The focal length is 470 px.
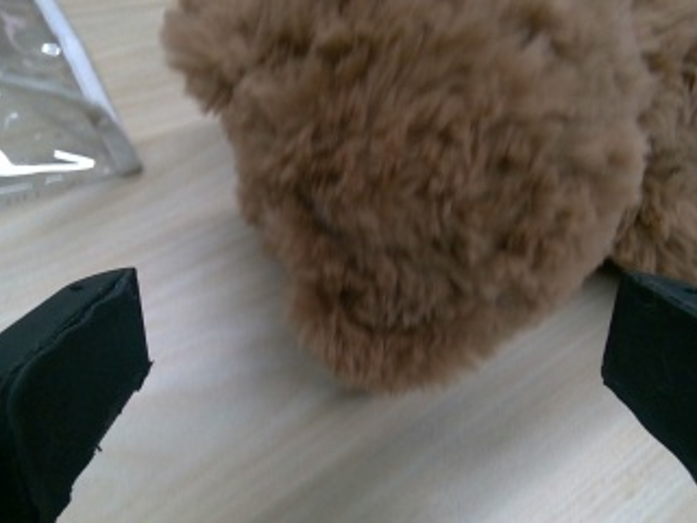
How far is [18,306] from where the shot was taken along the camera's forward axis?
0.173 meters

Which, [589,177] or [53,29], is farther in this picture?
[53,29]

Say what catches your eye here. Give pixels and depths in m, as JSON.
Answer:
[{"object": "bear", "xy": [436, 173], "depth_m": 0.108}]

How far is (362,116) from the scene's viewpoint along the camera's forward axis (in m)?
0.109

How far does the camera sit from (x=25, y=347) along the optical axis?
59 mm

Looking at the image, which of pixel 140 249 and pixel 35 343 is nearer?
pixel 35 343

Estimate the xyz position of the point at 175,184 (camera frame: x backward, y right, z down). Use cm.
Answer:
(-21.4, -8.0, -3.5)

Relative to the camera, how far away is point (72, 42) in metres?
0.251

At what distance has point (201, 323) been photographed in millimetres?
180

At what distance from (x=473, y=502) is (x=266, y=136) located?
5.33 inches

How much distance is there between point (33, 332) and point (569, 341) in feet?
0.629

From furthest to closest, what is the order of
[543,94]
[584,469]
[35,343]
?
[584,469] → [543,94] → [35,343]

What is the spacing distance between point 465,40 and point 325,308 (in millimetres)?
73

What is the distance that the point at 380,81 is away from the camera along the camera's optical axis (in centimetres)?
10.7

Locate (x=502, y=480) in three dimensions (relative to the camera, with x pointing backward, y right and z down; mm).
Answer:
(-165, 53, 76)

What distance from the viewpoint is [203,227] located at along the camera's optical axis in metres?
0.203

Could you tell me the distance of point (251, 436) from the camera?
161mm

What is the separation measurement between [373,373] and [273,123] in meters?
0.073
